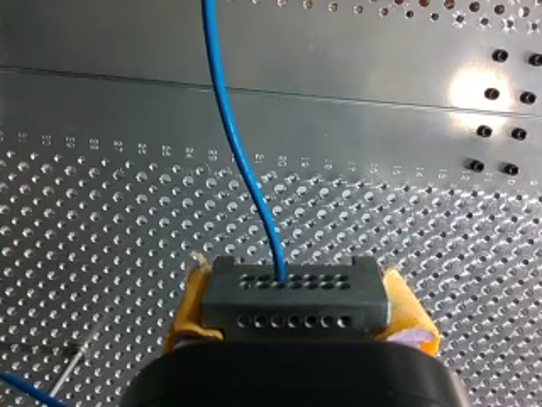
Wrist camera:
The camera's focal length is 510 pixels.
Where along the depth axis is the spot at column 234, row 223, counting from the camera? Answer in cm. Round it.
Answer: 46 cm
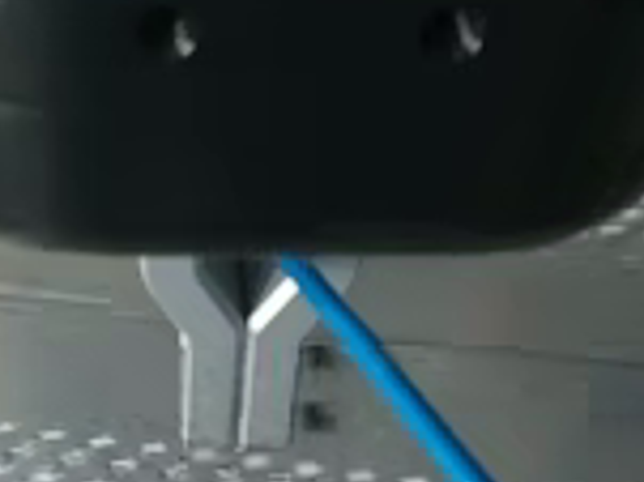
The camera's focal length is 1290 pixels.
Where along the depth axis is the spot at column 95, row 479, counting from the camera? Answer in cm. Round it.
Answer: 48 cm
